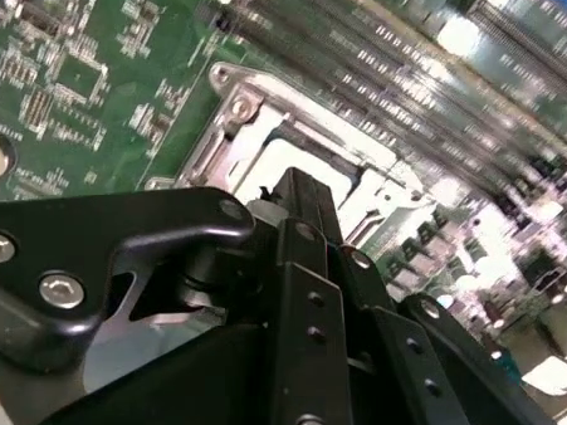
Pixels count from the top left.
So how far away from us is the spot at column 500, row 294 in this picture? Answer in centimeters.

approximately 24.1 centimetres

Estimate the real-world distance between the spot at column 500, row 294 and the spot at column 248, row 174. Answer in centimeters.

approximately 13.7 centimetres

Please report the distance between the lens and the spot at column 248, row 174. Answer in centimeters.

approximately 20.0 centimetres

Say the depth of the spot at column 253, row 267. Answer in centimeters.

approximately 10.9 centimetres

